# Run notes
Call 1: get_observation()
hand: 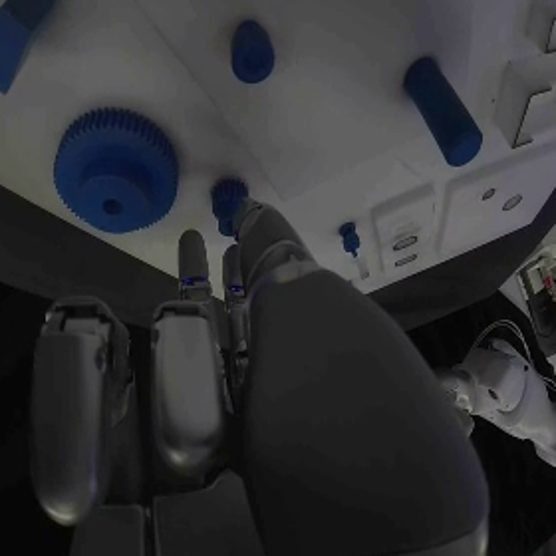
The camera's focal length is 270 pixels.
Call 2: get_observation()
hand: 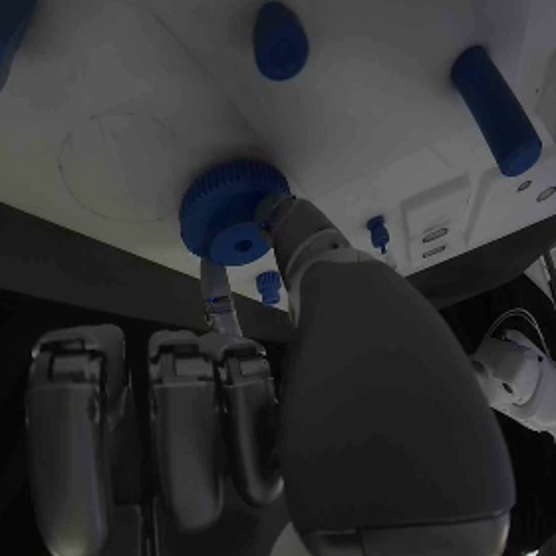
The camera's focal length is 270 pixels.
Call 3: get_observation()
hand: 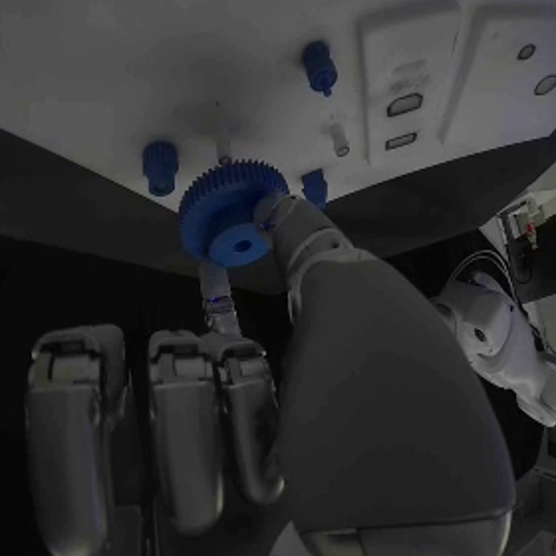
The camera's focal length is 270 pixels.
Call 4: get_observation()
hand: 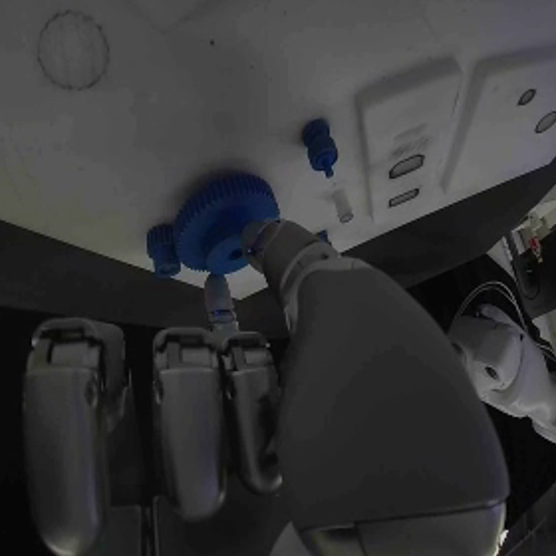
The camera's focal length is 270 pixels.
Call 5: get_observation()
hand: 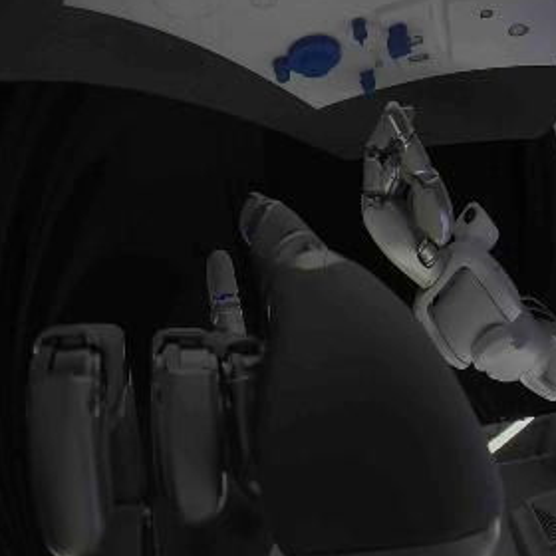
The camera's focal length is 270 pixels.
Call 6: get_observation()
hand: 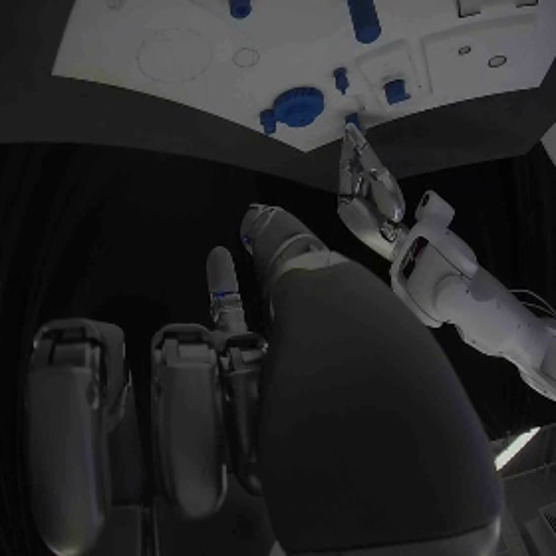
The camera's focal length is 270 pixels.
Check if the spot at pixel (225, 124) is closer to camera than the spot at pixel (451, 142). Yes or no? Yes
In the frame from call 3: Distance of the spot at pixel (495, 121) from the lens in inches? Around 7 in
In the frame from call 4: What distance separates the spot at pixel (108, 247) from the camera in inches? Around 6 in
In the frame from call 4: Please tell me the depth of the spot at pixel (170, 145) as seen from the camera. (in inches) Around 4 in
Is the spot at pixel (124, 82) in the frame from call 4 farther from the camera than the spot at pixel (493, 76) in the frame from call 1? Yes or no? No
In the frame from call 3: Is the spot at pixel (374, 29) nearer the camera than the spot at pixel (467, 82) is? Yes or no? Yes
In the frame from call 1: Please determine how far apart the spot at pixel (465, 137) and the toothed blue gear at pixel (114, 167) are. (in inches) Around 5 in
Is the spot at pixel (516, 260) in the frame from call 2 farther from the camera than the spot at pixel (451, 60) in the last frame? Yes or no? Yes
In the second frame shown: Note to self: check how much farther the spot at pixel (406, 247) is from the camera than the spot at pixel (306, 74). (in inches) Around 6 in
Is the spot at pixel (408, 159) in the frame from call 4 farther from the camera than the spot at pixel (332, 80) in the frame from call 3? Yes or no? Yes
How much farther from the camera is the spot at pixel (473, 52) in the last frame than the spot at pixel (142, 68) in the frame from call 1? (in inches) 4 in
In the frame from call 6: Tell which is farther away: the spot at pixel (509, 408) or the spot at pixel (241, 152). The spot at pixel (509, 408)
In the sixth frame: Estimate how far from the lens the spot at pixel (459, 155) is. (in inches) Around 22 in
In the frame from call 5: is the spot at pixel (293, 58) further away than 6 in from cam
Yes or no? Yes
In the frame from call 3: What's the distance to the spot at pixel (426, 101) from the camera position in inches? Around 6 in
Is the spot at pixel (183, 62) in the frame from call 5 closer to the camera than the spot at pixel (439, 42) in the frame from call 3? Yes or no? No
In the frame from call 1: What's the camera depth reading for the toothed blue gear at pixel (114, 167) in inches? Around 4 in
